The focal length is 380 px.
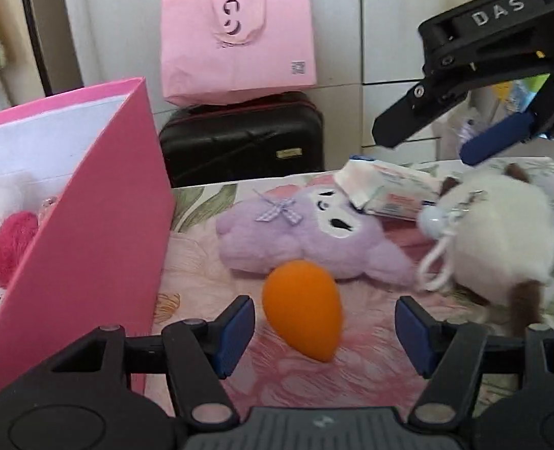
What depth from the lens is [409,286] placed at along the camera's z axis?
0.217m

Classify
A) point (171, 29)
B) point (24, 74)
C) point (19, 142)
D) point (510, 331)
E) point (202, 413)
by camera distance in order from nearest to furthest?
point (202, 413) → point (510, 331) → point (19, 142) → point (171, 29) → point (24, 74)

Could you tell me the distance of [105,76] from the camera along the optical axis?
0.817m

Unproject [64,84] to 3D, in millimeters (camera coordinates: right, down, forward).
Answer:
(-655, -413, 964)

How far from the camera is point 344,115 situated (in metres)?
0.971

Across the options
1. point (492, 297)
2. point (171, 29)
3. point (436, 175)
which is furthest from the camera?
point (171, 29)

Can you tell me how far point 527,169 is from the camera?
0.309m

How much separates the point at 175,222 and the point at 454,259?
0.203 metres

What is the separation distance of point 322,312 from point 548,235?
0.418 feet

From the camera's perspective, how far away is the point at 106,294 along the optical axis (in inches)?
6.17

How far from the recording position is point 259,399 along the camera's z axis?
0.567 feet

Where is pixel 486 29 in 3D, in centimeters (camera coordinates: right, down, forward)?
(7.2, -7.0, 10.7)

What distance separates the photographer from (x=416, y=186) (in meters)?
0.237

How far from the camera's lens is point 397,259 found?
20.3 centimetres

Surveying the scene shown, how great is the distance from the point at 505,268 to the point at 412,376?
72 millimetres

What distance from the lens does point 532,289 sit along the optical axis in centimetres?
15.3

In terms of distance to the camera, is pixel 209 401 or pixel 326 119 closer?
pixel 209 401

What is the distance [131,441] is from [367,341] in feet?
0.527

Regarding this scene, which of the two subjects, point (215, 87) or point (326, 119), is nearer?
point (215, 87)

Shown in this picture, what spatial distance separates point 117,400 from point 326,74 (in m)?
0.938

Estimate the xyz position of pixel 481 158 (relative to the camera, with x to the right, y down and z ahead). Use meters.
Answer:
(0.132, -0.043, 0.218)

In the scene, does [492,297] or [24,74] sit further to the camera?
[24,74]

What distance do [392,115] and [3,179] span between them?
12.42 inches
